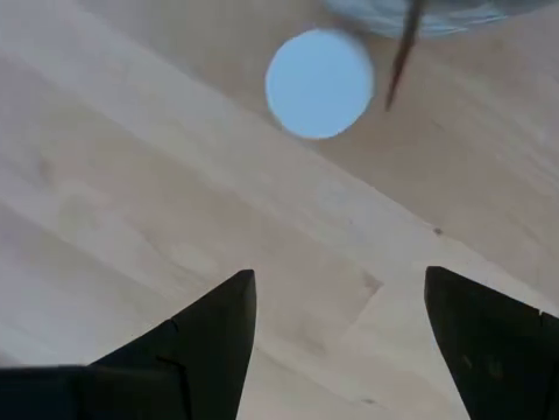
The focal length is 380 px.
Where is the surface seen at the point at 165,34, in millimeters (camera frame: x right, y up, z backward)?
(-60, 93, -205)

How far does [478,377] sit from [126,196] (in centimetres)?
22.3

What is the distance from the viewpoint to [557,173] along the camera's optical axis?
0.192 meters

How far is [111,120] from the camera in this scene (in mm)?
229

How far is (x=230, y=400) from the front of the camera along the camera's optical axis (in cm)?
8.2

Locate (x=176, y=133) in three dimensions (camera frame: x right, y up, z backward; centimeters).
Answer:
(-6.0, 4.4, -22.4)

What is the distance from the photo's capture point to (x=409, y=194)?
21.1 cm

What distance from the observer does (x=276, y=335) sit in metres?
0.264

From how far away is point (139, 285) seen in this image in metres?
0.270

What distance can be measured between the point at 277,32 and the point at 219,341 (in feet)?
0.549

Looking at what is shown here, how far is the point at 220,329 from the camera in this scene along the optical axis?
75 mm

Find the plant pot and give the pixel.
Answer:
(429, 12)

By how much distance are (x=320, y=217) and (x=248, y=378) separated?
143mm

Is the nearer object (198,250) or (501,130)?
(501,130)

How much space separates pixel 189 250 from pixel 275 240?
0.059 metres

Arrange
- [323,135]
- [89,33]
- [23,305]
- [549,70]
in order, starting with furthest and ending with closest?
[23,305] → [89,33] → [549,70] → [323,135]

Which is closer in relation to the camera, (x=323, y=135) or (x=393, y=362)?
(x=323, y=135)

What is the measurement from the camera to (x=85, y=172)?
244mm
